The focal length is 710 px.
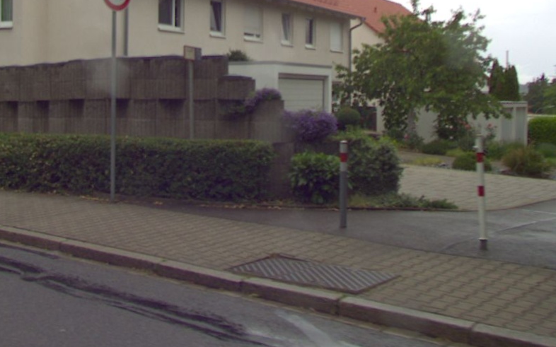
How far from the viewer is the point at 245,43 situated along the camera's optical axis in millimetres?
26177

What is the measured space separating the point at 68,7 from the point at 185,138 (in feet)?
41.0

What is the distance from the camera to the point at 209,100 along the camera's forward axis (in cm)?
1025

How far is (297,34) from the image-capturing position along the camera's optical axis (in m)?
29.9

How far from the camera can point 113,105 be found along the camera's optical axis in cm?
1095

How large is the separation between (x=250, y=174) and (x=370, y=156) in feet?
6.23

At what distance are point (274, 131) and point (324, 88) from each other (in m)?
6.93

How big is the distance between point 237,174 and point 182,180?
0.79 metres

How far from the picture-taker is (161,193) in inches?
380

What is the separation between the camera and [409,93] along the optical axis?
2740 cm

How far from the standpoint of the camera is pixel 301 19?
30171mm

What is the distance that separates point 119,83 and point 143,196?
1.96m

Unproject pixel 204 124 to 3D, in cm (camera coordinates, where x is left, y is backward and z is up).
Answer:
(106, -1024, 68)

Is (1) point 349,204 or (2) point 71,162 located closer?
(1) point 349,204

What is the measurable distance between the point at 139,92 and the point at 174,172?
1.72m

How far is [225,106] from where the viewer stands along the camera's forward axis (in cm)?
1028

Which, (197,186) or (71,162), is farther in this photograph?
(71,162)

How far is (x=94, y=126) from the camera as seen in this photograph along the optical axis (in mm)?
10997

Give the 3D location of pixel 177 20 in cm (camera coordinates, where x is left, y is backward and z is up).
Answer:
(345, -2388, 513)

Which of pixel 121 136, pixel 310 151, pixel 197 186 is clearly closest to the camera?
pixel 197 186

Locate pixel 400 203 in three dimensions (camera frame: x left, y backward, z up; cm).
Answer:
(-161, -1003, -38)

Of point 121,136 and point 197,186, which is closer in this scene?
point 197,186

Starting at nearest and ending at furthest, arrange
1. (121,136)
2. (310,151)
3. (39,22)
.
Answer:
(310,151) < (121,136) < (39,22)
